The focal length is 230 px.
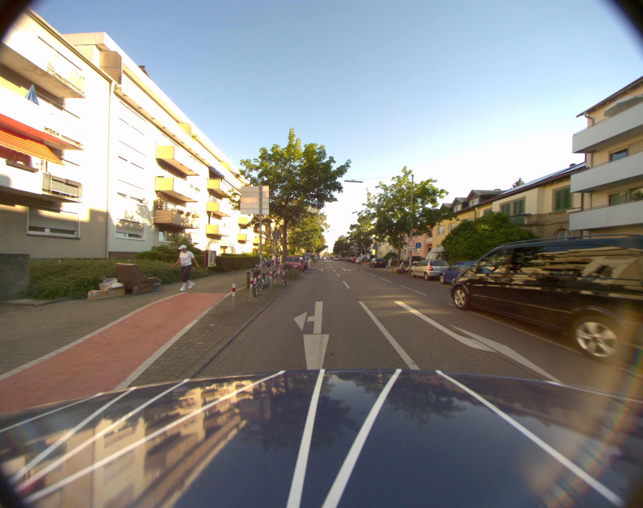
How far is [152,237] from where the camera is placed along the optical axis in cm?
1864

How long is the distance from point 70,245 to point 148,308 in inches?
453

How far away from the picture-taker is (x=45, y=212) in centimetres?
1157

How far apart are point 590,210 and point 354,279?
17523 mm

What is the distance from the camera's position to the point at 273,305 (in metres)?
7.40

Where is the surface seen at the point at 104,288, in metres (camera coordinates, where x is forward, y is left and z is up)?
(6.87, 6.64, -0.96)

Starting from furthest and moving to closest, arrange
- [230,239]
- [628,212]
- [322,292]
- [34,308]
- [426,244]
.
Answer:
[426,244], [230,239], [628,212], [322,292], [34,308]

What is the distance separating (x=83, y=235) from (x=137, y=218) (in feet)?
13.6

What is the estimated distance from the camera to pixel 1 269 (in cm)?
557

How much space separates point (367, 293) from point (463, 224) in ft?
46.2

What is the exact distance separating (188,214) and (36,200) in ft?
32.7

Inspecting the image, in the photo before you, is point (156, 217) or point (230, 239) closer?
point (156, 217)

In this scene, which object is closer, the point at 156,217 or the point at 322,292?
the point at 322,292

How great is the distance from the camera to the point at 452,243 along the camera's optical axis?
20276 mm

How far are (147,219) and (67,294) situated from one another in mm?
14416

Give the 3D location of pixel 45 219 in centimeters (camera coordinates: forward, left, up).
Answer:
(1154, 1416, 191)

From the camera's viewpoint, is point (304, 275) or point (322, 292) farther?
point (304, 275)

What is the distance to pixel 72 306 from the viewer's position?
601cm

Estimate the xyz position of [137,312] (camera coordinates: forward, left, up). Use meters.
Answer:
(5.88, 4.82, -1.44)

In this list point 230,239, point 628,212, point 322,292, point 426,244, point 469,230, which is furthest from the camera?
point 426,244

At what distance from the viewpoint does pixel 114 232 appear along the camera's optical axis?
50.2ft

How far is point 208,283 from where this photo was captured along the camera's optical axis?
37.3ft

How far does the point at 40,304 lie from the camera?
5.76m
